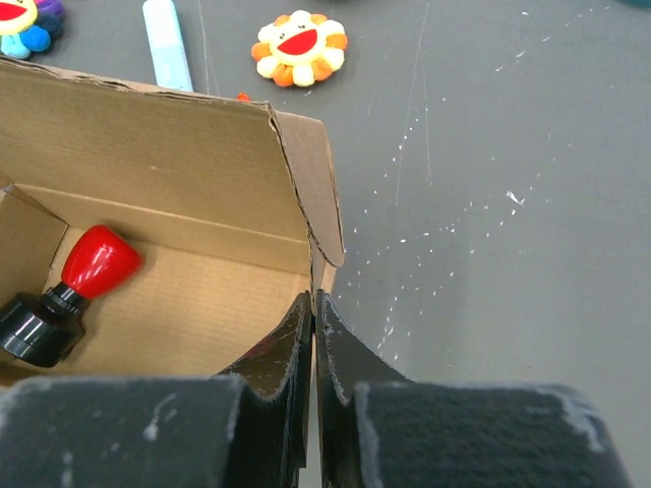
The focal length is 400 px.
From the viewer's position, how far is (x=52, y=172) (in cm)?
18.0

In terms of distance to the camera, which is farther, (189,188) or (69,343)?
(69,343)

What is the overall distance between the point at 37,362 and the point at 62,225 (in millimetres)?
81

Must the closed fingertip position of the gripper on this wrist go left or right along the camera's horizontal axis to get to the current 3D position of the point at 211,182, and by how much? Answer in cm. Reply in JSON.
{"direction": "left", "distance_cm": 4.2}

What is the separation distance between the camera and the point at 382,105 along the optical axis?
0.29 meters

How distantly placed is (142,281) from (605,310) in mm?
282

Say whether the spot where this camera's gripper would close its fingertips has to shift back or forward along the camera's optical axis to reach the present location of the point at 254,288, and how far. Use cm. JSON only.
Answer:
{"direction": "forward", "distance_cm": 8.8}

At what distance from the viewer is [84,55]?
0.985 feet

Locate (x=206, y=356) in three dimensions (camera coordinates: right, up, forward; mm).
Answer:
(-68, -62, 227)

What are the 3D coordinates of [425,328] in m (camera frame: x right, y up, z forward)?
(0.060, -0.049, 0.238)

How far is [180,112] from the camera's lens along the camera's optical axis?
123 millimetres

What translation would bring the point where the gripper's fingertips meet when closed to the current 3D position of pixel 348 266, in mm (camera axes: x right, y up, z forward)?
(18, 8, 100)

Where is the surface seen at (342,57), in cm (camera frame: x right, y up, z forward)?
(1.2, 13.3, 27.8)

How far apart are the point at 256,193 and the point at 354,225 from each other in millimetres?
107

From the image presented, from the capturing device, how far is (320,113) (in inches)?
11.18

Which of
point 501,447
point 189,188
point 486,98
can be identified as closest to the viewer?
point 501,447

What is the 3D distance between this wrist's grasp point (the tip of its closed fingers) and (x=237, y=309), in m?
0.10

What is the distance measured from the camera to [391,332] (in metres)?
0.24

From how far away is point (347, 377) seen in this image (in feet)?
0.25

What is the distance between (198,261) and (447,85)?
215mm

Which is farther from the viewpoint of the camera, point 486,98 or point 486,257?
point 486,98

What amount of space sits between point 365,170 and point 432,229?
6.0cm

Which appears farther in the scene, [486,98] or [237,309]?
[486,98]

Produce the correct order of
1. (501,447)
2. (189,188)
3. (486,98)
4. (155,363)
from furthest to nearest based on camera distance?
(486,98), (155,363), (189,188), (501,447)

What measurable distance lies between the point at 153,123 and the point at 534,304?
22.9 centimetres

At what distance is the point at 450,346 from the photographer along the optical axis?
0.770 feet

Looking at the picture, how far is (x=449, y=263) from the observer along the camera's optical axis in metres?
0.25
